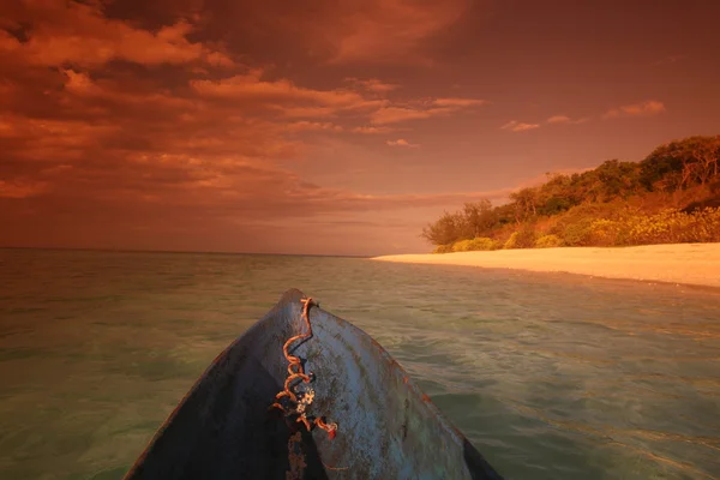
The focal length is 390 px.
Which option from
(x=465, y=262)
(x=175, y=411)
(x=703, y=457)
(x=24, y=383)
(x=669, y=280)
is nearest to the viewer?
(x=175, y=411)

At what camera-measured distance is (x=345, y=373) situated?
2783mm

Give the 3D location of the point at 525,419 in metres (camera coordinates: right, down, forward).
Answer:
(1.61, 1.75, 3.81)

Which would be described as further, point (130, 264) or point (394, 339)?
point (130, 264)

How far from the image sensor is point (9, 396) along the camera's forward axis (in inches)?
167

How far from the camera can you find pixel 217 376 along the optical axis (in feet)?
8.17

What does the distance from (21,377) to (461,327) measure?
700 cm

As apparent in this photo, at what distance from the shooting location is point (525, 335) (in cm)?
711

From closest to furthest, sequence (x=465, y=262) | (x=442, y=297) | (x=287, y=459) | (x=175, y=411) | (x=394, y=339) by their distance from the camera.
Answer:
(x=175, y=411), (x=287, y=459), (x=394, y=339), (x=442, y=297), (x=465, y=262)

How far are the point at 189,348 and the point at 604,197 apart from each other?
4015cm

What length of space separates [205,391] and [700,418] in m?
4.48

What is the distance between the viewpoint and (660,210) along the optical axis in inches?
1102

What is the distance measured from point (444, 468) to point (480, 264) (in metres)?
29.2

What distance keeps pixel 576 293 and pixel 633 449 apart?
10.6m

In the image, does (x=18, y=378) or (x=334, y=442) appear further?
(x=18, y=378)

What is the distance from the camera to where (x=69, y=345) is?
6297 millimetres

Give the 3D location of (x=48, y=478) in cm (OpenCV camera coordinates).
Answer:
(-231, 176, 288)

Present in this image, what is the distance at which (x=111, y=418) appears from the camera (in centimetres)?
380

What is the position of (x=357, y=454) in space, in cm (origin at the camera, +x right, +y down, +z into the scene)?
(-2, 138, 251)

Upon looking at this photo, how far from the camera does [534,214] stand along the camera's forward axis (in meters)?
42.0

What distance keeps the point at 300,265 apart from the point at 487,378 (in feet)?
116

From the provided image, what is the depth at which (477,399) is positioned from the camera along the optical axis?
4309mm

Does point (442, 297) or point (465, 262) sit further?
point (465, 262)
